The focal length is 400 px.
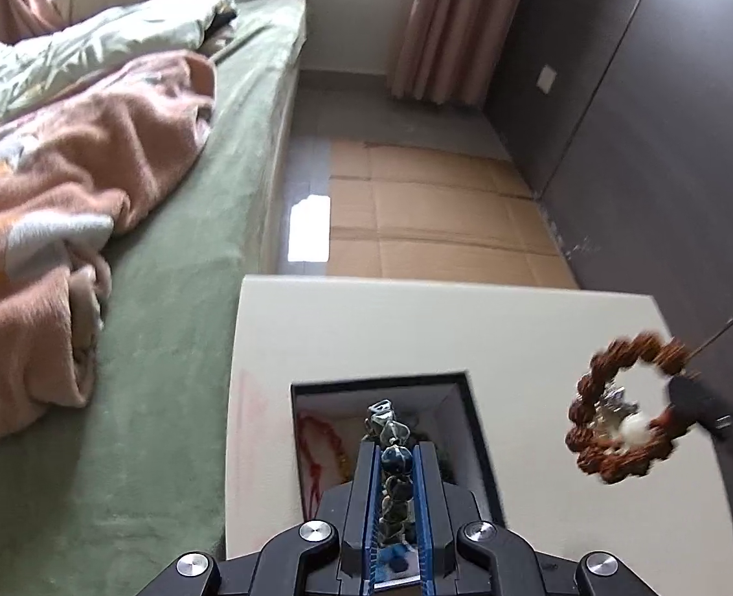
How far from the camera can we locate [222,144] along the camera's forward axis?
449 millimetres

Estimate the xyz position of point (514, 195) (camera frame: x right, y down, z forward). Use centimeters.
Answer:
(48.3, -35.3, 123.5)

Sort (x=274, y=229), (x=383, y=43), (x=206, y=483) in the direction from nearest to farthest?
(x=206, y=483), (x=274, y=229), (x=383, y=43)

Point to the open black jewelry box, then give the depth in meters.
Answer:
(472, 419), 0.214 meters

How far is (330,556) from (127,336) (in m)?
0.274

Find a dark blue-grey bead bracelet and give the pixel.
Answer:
(395, 458)

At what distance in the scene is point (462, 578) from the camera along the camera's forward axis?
59 millimetres

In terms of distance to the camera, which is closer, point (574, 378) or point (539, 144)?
point (574, 378)

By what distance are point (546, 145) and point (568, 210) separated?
26.3 cm

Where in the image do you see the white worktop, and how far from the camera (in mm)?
(326, 328), 300 mm

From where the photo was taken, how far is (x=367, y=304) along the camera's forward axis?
320mm

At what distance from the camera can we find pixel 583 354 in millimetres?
318

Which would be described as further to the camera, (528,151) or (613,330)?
(528,151)

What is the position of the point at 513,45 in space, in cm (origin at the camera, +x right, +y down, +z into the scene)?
(56.5, -105.6, 131.4)

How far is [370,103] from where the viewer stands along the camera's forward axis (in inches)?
59.36

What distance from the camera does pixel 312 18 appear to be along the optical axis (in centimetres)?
128.8

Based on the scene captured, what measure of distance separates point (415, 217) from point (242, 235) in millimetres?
775

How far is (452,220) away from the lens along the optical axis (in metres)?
1.101

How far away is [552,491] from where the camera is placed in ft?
0.782

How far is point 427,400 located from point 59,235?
305 mm
